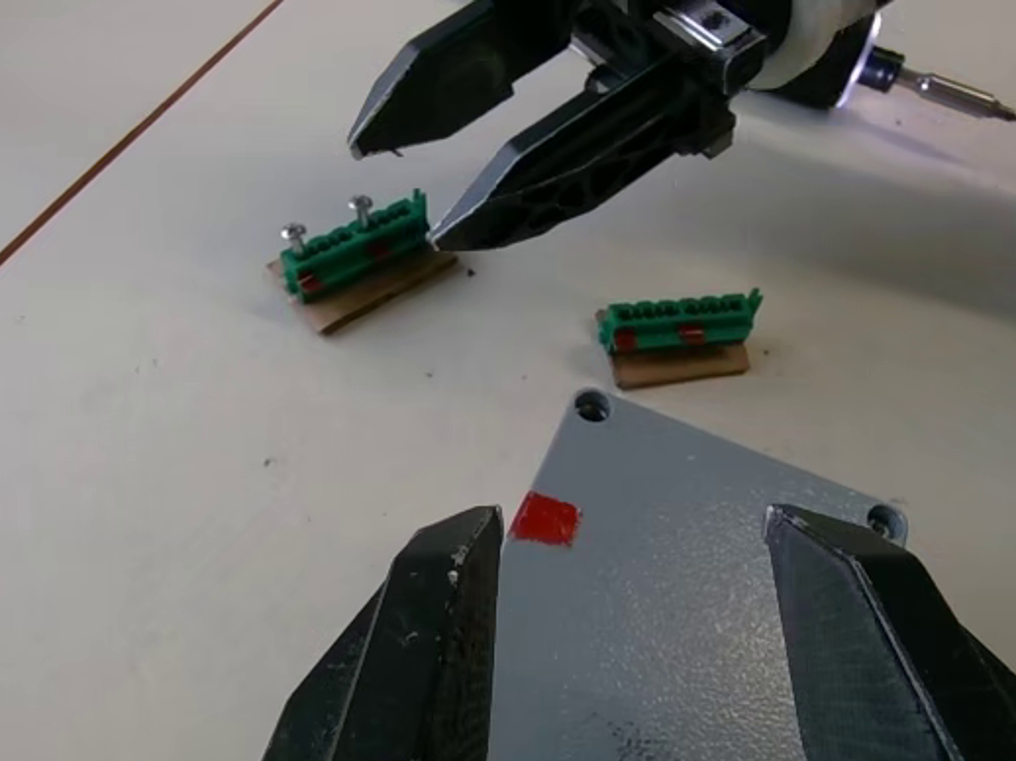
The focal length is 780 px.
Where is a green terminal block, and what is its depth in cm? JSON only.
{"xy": [691, 322], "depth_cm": 22.5}
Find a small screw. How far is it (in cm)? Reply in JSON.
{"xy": [359, 204], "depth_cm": 22.5}
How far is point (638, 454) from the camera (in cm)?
15.6
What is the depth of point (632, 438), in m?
0.16
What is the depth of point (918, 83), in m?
0.31
